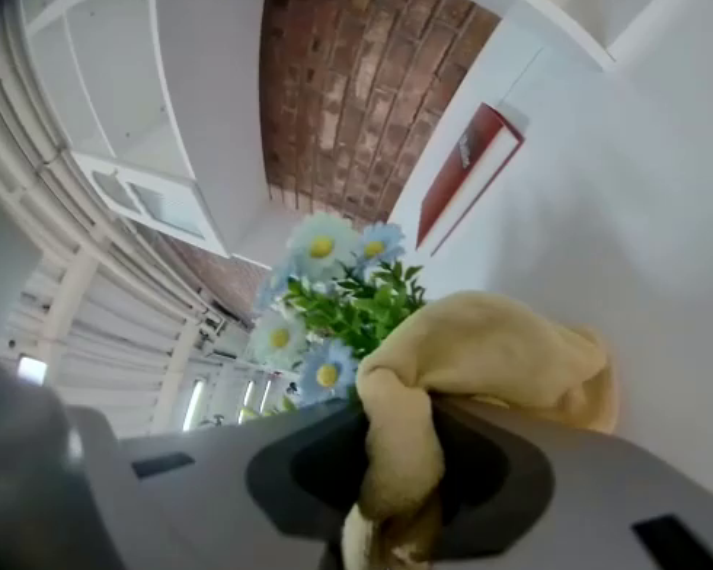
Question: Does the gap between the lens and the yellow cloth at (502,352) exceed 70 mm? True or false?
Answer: true

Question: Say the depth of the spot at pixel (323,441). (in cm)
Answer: 6.7 cm

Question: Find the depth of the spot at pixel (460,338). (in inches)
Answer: 3.8 in

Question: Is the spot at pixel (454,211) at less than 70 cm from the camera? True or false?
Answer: true

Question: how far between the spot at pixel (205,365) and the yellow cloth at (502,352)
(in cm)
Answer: 457.8 cm

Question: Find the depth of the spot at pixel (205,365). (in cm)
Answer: 350.1 cm

